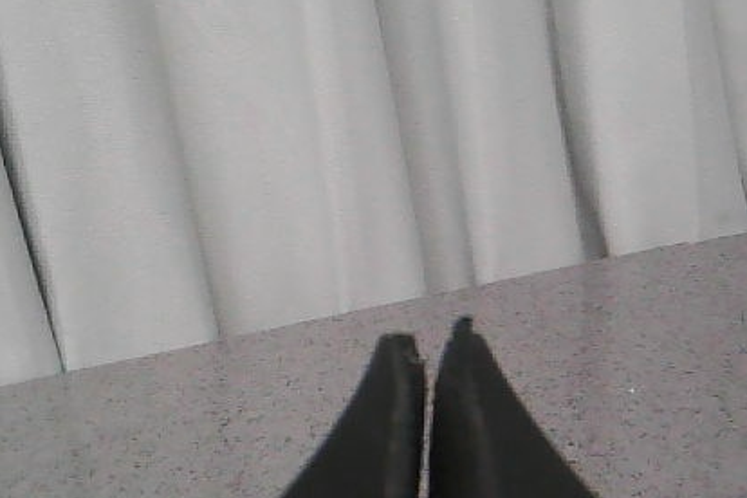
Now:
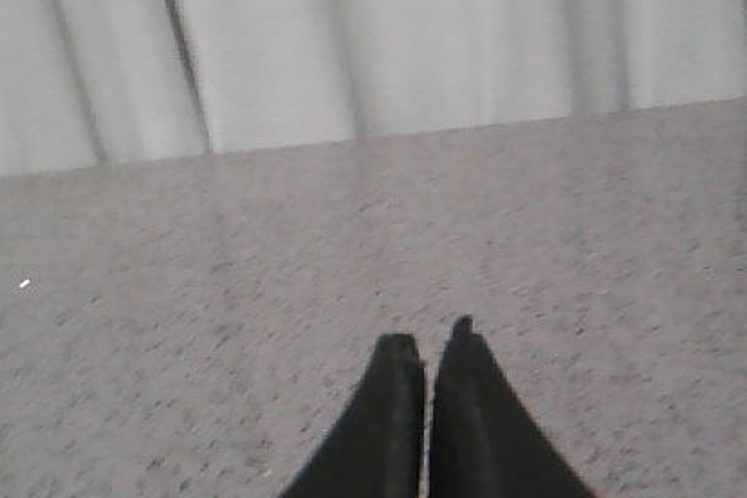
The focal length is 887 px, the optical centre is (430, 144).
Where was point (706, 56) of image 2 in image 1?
[540, 231]
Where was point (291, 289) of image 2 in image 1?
out of view
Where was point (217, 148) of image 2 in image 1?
[72, 365]
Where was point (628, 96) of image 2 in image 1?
[475, 274]
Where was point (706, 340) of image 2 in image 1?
out of view
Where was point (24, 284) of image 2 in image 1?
out of view
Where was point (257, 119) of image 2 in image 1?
[115, 330]
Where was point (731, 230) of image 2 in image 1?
[569, 413]
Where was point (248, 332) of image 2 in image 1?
out of view
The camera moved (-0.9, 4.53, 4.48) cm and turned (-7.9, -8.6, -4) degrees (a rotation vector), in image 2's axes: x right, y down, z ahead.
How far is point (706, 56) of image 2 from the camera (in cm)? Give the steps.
In image 1: (540, 231)
Lens distortion: small
Corrected for the turn = (540, 231) rotated by (7.9, 8.6, 4) degrees = (676, 121)
Parallax in y = 121 − 56 = 65 px
Pixels from centre = 121 − 144 = -23 px
Depth = (focal length × move down − pixels from centre × move ahead) ÷ parallax = (887 × 4.53 − (-23) × 4.48) ÷ 65 = (4018.11 − (-103.04)) ÷ 65 = 4121.15 ÷ 65 = 63.4 cm
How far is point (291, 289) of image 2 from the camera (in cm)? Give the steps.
In image 1: out of view, so can't triangulate
Estimated depth ≈ 42.7 cm
